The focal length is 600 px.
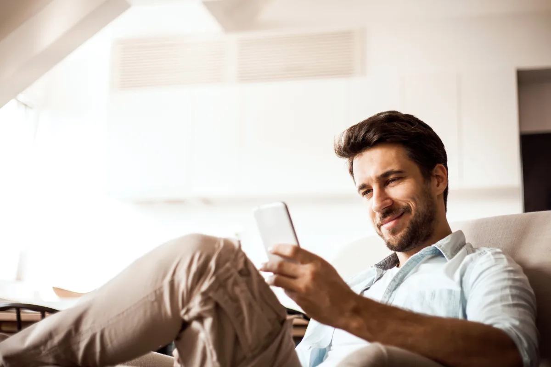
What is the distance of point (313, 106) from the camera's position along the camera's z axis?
3938 millimetres

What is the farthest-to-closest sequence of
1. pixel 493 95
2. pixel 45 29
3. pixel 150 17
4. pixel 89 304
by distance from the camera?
pixel 150 17 → pixel 493 95 → pixel 45 29 → pixel 89 304

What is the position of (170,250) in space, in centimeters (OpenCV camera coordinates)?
(-18, 11, 103)

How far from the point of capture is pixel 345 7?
4.36 metres

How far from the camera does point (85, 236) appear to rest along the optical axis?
4500mm

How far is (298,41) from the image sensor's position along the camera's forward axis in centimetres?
412

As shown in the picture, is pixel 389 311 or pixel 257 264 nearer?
pixel 389 311

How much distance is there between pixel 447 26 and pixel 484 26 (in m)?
0.24

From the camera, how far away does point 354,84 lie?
392 centimetres

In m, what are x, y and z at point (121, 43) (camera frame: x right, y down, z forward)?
(-1.12, -1.02, 4.39)

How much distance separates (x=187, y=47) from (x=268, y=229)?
327 cm

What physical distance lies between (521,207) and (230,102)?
2018 mm

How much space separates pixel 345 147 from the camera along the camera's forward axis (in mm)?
1869

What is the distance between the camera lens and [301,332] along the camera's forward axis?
2766 millimetres

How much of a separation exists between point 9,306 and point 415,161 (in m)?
1.44

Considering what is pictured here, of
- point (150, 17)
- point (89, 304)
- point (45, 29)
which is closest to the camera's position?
point (89, 304)

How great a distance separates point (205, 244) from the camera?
40.3 inches

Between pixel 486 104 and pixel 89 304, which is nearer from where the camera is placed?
pixel 89 304

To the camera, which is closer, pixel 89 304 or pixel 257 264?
pixel 89 304

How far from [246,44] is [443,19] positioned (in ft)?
4.47

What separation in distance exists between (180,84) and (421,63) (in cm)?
169

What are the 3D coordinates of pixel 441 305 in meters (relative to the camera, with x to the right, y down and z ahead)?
(0.38, 0.28, 1.38)

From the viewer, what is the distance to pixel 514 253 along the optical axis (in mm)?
1588
